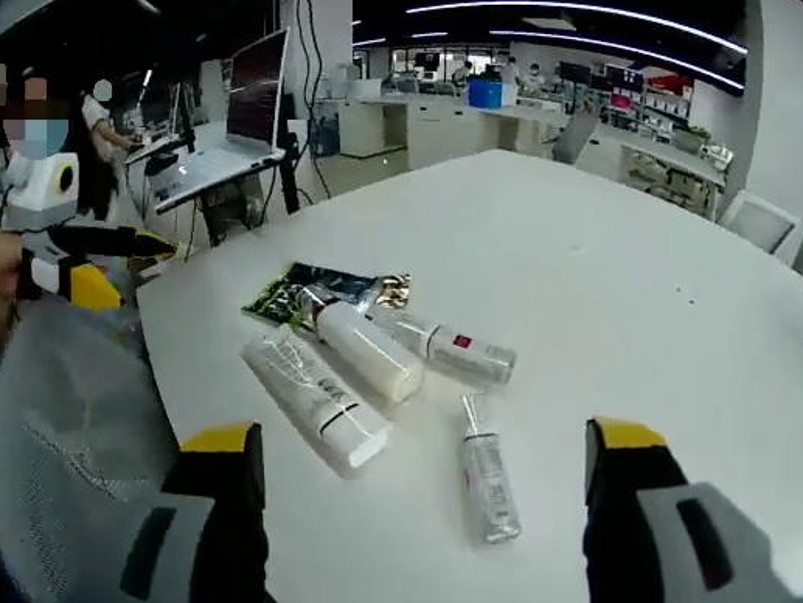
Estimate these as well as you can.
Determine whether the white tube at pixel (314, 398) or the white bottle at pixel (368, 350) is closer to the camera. The white tube
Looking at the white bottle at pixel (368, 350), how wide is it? Approximately 4.5 centimeters
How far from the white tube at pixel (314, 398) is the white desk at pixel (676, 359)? Approximately 40.1 centimeters
